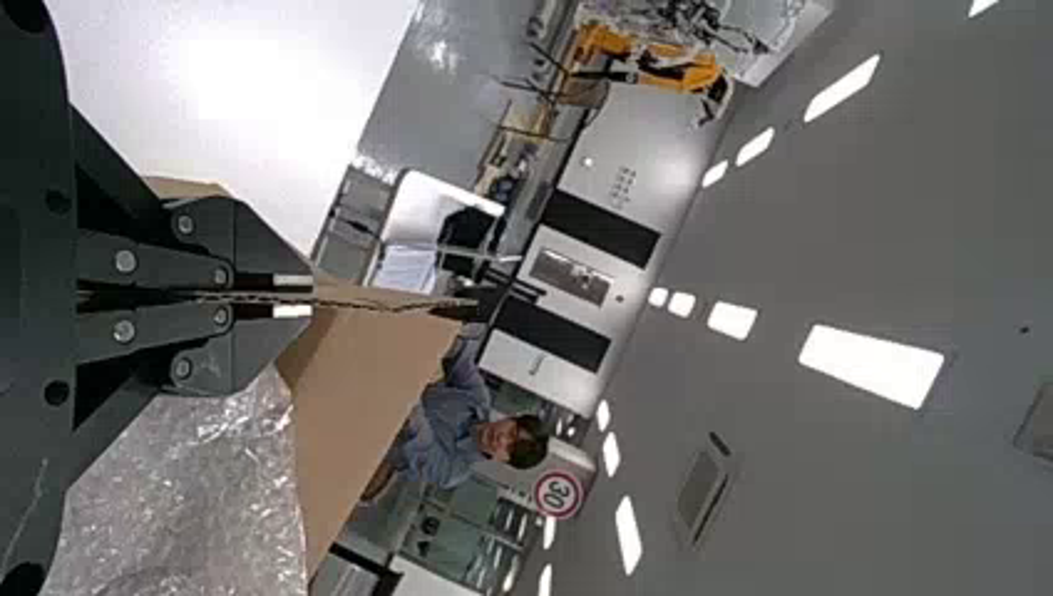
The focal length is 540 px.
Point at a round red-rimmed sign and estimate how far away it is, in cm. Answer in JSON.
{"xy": [557, 490], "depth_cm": 484.8}
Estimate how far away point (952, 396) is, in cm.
220.8
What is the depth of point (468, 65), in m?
3.192
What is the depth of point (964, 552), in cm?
184.8
